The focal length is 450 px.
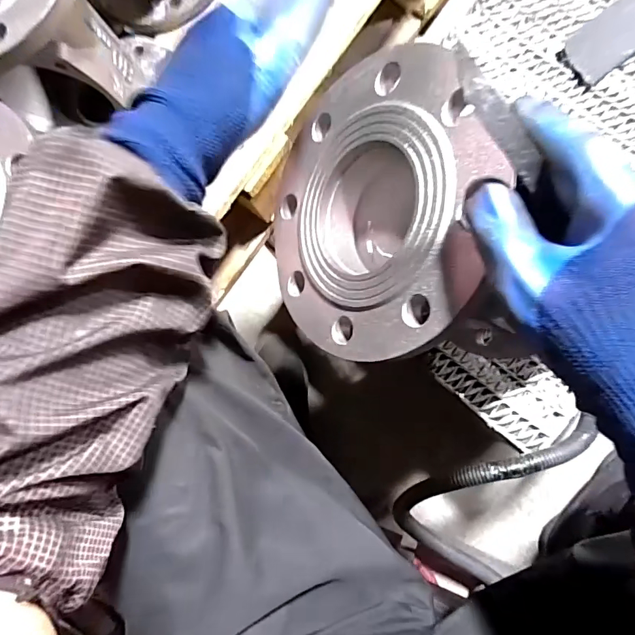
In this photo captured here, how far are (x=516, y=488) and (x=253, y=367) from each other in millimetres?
495

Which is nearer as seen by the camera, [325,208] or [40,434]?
[40,434]

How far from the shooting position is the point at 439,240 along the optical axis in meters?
0.249

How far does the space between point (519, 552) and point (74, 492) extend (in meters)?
0.649

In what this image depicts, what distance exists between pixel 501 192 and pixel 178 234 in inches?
6.43

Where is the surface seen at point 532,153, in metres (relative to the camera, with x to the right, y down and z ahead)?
(0.096, -0.073, 0.198)

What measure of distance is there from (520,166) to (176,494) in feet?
0.886

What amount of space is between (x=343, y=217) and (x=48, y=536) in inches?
10.21

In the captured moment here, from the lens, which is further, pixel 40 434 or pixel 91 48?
pixel 91 48

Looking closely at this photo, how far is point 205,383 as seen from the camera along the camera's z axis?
0.313 meters

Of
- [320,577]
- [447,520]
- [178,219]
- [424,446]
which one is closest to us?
[178,219]

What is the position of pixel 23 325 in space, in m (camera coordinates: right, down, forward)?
(-0.132, 0.004, 0.211)

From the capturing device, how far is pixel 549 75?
0.529m

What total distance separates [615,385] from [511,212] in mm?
88

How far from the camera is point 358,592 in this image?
1.131 feet

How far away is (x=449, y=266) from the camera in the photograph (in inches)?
9.56

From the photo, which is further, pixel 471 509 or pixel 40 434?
pixel 471 509

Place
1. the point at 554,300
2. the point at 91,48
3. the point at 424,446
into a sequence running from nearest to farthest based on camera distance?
the point at 554,300, the point at 91,48, the point at 424,446

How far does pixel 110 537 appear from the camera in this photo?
23.3 centimetres

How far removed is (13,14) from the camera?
406 mm

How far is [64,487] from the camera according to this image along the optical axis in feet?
0.690

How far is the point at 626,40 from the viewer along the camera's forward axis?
513mm

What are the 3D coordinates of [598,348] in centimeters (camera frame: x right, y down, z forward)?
(11.5, 1.3, 17.5)
